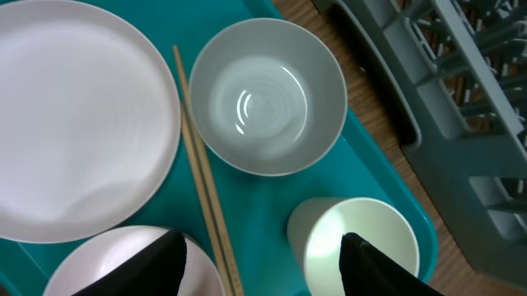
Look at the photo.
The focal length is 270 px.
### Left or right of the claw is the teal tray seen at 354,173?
right

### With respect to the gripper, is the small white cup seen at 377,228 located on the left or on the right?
right

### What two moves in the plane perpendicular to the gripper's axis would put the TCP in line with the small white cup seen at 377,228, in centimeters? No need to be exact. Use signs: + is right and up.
8, -6

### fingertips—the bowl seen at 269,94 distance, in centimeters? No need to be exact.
17

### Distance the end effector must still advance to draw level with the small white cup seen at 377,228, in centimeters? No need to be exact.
7

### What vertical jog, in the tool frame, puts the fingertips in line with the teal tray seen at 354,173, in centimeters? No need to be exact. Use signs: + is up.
-6

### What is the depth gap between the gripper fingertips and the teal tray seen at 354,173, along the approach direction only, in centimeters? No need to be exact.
15

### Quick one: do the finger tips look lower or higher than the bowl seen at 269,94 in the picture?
lower

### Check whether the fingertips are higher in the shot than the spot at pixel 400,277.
yes

